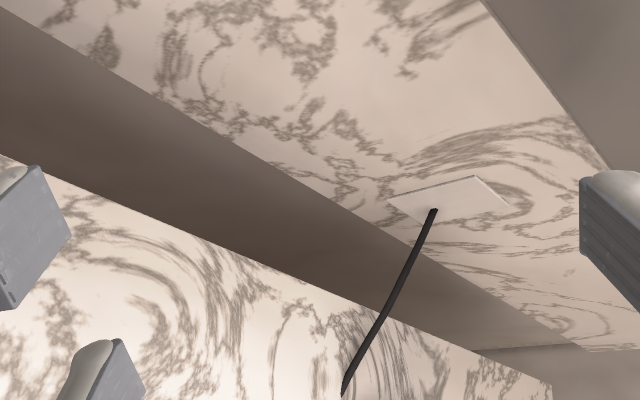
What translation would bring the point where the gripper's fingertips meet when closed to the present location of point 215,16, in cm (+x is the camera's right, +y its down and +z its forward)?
(-12.4, -22.2, 54.6)

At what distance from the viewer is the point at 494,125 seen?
0.87 m

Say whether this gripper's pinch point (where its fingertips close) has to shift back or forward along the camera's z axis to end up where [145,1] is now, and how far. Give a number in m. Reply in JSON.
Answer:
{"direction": "forward", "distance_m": 0.531}

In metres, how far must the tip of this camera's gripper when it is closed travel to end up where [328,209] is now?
1.39

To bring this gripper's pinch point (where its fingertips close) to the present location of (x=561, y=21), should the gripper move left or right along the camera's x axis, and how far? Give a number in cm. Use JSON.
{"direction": "right", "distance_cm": 4.7}

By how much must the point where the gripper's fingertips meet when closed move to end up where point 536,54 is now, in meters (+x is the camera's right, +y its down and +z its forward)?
(0.046, -0.046, -0.012)

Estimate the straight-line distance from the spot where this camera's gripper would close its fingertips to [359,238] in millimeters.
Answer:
1565

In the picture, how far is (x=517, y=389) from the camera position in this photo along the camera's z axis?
159.7cm

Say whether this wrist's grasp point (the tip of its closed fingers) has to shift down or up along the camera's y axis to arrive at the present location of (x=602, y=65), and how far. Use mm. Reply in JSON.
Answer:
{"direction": "up", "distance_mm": 44}

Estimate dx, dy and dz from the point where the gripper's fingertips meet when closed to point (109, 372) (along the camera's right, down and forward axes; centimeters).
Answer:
(-5.9, 3.3, 0.6)

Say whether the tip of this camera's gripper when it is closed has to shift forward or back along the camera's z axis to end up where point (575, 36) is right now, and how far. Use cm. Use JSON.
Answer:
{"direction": "back", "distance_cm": 1.8}

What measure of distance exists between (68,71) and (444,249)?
824 millimetres

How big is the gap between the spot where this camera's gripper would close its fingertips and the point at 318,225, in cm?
149.3

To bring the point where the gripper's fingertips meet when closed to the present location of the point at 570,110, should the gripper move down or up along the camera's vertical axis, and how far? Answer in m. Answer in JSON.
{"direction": "up", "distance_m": 0.036}

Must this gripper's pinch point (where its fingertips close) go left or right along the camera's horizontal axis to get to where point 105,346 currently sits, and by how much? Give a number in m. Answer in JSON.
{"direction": "left", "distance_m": 0.062}

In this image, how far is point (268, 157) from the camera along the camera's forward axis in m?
1.00

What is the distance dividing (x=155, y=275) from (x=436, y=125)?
17.31 inches

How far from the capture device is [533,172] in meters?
0.98

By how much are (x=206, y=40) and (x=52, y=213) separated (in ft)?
2.07

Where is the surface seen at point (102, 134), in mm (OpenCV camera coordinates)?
(-453, -136, 1274)
